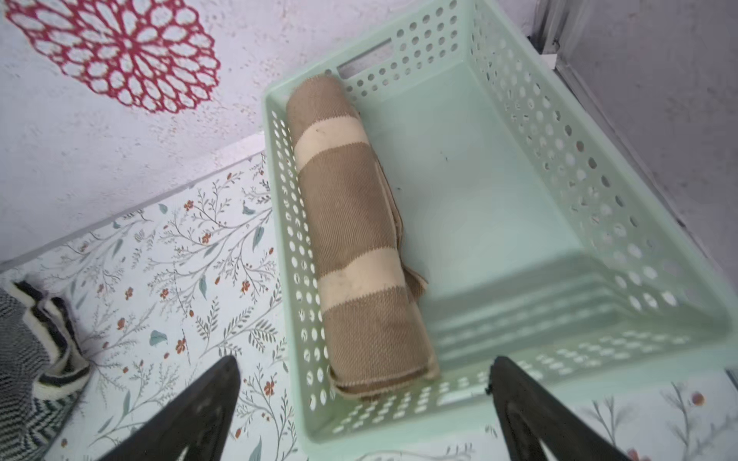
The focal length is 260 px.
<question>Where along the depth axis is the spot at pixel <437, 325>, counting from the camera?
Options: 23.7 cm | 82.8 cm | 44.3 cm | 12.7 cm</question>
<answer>23.7 cm</answer>
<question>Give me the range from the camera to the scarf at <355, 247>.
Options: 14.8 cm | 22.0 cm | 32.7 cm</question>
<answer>22.0 cm</answer>
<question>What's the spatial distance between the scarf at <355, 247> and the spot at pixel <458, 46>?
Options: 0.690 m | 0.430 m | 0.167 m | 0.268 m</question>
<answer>0.268 m</answer>
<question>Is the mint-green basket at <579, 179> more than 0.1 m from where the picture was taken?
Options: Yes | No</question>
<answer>Yes</answer>
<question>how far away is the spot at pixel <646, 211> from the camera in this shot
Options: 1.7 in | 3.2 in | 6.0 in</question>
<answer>6.0 in</answer>
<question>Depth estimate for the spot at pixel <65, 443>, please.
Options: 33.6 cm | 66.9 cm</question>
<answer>33.6 cm</answer>
